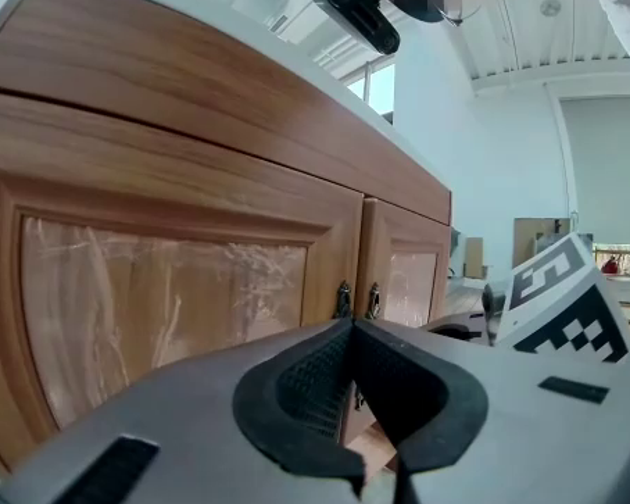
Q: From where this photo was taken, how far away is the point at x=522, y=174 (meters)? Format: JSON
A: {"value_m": 1.676}
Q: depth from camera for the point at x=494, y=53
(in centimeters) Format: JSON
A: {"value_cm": 126.3}
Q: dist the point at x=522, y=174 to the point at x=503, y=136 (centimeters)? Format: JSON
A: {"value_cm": 59.4}
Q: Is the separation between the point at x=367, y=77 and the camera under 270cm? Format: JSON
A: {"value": false}
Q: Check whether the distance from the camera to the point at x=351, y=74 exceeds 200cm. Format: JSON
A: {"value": true}
